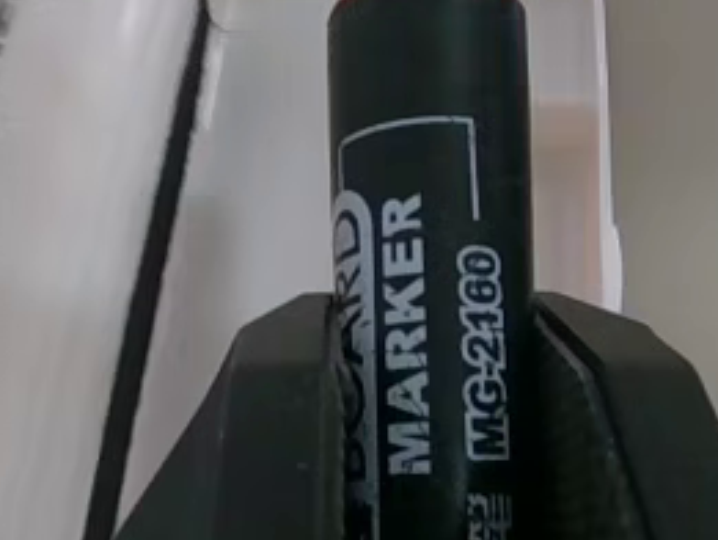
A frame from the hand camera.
- between the point at 584,409 and the point at 419,37 which is further from camera
- The point at 419,37 is more distant.
- How far do you reckon the point at 419,37 is from the red marker located at 414,406?
- Best guess: 3 cm.
- Looking at this photo, is the point at 75,370 farther from the camera than the red marker located at 414,406? (yes/no)
- yes
